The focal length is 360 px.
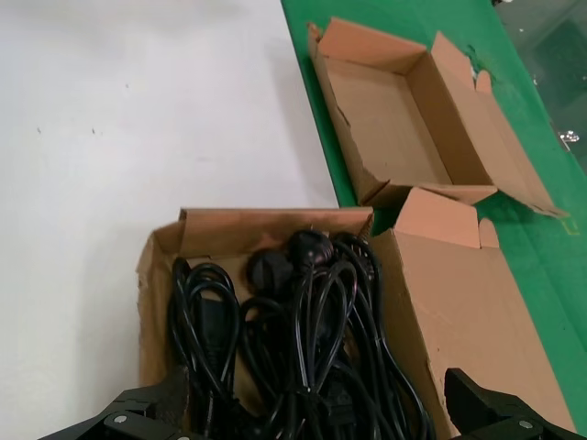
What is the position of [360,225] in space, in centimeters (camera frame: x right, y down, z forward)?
(6.2, 0.2, 34.4)

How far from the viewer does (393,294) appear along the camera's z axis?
328mm

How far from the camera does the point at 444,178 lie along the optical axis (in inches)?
19.34

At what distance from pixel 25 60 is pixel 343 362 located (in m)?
0.378

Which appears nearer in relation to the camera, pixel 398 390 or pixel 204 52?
pixel 398 390

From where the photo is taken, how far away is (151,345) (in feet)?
0.759

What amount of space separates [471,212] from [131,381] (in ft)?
1.261

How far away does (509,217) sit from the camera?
0.518 meters

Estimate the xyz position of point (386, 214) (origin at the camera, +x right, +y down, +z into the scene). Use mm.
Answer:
(104, -9, 409)

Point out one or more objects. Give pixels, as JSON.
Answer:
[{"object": "cables", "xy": [304, 321]}]

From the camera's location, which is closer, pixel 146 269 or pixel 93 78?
pixel 146 269

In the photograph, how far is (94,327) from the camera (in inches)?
9.76

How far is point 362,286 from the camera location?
0.987 ft

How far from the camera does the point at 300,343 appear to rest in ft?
0.765

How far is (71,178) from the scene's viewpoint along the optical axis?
0.943 feet

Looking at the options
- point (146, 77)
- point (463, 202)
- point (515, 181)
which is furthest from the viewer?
point (515, 181)

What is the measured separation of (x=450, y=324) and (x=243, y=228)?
21.2 cm

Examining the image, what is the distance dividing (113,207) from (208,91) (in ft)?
0.564
